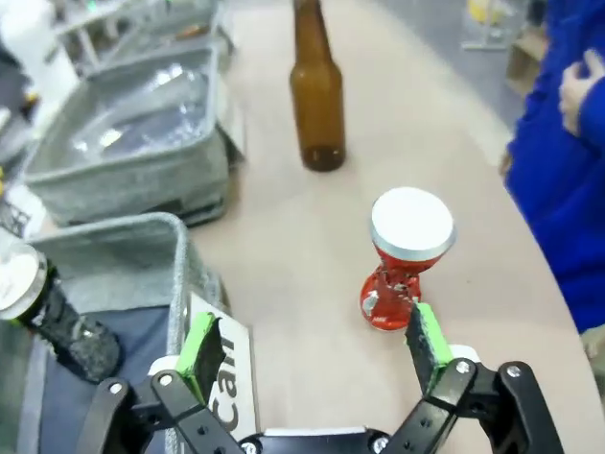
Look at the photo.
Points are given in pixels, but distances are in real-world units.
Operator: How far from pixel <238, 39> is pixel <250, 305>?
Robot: 63.9 cm
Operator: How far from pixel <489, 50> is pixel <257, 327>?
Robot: 304.0 cm
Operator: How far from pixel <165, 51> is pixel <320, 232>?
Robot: 38.9 cm
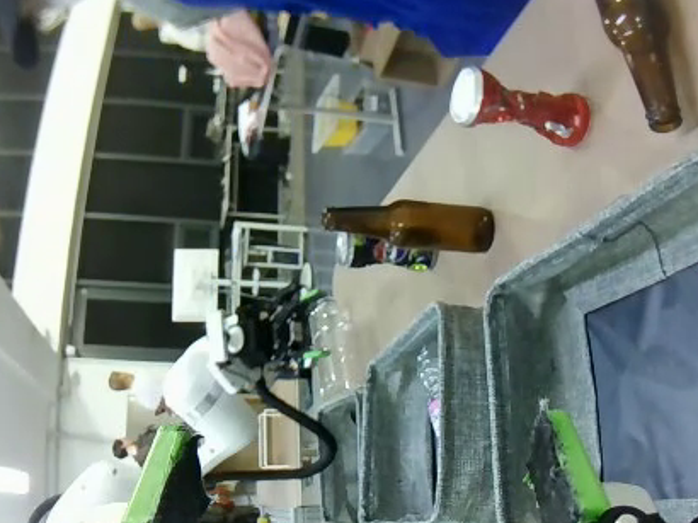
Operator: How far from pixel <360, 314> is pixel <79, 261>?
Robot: 429.4 cm
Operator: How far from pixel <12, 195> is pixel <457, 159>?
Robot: 467.5 cm
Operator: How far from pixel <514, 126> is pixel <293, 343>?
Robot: 49.4 cm
